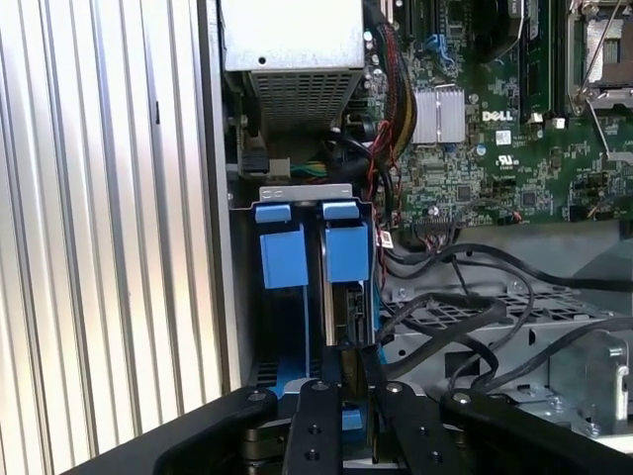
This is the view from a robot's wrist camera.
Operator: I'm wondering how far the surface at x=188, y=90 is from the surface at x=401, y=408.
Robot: 31.0 cm
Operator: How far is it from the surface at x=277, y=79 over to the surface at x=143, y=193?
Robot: 19.4 cm
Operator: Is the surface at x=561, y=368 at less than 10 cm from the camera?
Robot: Nope
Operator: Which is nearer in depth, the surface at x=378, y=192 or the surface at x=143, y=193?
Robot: The surface at x=378, y=192
